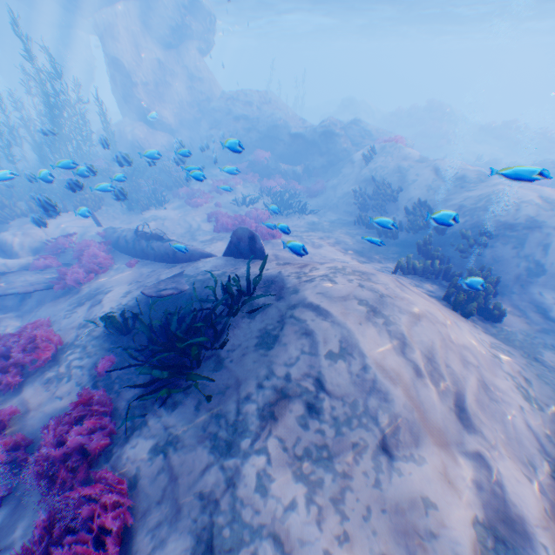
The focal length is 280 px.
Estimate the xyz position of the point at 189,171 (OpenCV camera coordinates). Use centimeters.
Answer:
(-254, -307, 804)

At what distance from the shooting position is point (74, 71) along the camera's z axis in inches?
1223

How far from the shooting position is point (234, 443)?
3.59 m

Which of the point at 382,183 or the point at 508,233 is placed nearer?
the point at 508,233

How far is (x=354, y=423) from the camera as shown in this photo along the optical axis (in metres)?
3.44

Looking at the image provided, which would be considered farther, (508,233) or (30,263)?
(30,263)

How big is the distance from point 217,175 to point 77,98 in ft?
32.5

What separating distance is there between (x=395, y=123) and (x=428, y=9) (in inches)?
427

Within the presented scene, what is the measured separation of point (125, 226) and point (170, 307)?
973 cm

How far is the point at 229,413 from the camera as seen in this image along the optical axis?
3.87 meters

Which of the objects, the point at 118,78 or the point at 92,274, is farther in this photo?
the point at 118,78

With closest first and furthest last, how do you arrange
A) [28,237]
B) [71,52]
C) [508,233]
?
[508,233]
[28,237]
[71,52]

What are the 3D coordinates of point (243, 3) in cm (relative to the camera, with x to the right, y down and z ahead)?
(-354, -2858, 2905)

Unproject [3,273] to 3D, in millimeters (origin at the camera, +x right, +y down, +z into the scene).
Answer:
(-10002, -163, 10151)

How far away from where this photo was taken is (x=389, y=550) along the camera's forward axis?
107 inches

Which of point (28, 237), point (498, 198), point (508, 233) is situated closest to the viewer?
point (508, 233)

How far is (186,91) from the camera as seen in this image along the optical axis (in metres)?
23.6

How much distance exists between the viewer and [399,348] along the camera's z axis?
4.01m

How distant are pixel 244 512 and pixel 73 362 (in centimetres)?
471

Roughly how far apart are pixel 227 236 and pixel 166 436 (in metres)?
9.58

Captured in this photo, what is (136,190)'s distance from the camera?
17.4 metres

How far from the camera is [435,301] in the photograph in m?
6.61

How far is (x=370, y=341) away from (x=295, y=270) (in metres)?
2.76
